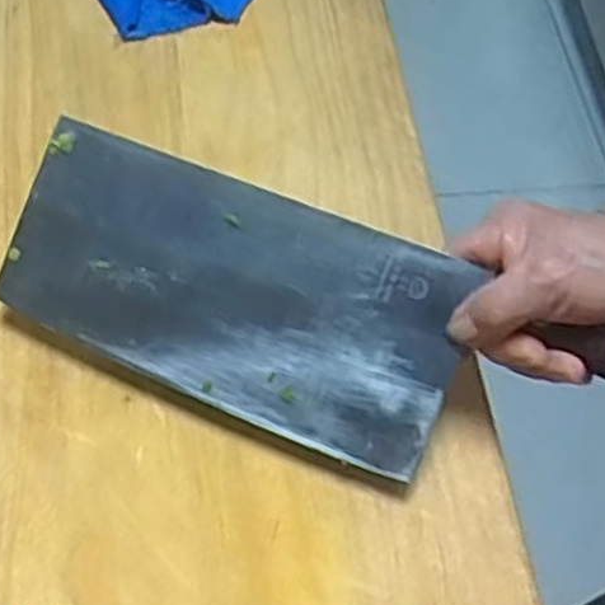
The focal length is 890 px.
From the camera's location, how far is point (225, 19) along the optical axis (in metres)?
0.584

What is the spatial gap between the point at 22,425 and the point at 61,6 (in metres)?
0.297

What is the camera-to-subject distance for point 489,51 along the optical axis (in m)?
1.751

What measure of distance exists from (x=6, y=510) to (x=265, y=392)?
13.8 cm

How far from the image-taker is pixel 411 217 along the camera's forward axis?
53.0 centimetres

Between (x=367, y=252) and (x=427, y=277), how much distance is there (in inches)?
1.19

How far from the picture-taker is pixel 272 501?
0.441m

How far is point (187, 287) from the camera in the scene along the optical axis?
17.40 inches

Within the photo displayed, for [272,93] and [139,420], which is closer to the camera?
[139,420]

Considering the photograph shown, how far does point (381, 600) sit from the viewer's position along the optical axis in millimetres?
422

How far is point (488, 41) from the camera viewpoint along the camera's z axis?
1.758 metres

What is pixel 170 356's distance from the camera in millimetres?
443

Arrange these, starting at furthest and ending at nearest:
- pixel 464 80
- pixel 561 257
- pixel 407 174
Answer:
pixel 464 80 > pixel 407 174 > pixel 561 257

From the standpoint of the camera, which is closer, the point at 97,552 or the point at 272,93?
the point at 97,552

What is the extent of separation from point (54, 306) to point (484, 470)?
0.232 metres

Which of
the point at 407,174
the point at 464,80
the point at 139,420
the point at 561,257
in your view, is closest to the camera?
the point at 561,257

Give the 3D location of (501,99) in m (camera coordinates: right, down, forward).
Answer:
(0.367, -0.378, 1.712)

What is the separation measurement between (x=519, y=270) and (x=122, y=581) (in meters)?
0.230

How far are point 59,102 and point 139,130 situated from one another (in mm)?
55

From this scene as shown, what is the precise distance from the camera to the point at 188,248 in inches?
17.35

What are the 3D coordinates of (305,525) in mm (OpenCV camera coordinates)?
(1, 108, 437)

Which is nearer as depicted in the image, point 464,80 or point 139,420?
point 139,420

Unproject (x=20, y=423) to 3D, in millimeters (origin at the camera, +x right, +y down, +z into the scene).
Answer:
(-144, 62, 445)
